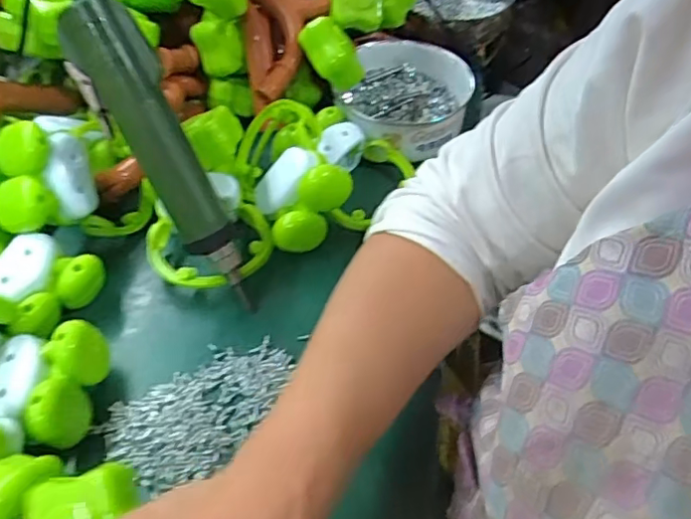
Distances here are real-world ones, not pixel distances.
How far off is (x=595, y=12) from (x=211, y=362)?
0.983 m

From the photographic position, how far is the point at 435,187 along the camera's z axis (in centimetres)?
36.6

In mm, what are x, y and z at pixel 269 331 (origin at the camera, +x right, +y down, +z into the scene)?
(-60, 57, 466)

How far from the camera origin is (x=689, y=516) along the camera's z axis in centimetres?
20.7

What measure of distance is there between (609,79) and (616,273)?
3.24 inches

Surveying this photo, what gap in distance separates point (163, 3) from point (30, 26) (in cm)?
11.7

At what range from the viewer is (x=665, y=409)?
0.729 feet

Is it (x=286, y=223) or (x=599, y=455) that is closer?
(x=599, y=455)

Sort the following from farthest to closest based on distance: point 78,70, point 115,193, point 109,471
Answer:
point 115,193, point 78,70, point 109,471

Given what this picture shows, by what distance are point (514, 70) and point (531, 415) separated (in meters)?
0.936

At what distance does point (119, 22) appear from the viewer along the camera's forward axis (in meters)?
0.391

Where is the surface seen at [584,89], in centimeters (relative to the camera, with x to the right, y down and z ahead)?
(10.7, -7.6, 26.4)

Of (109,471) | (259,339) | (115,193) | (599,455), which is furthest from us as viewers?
(115,193)

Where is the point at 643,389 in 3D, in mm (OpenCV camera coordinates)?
(116, 51, 229)

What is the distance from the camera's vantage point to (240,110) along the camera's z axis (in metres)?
0.600

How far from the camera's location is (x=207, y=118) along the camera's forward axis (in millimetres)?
461

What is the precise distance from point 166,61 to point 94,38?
6.31 inches

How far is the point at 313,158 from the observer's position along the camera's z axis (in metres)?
0.496

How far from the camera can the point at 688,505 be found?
8.18 inches

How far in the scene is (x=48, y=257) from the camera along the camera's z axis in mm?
445

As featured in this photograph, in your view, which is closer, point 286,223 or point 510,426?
point 510,426

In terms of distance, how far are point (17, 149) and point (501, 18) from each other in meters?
0.502

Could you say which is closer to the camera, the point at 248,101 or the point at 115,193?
the point at 115,193
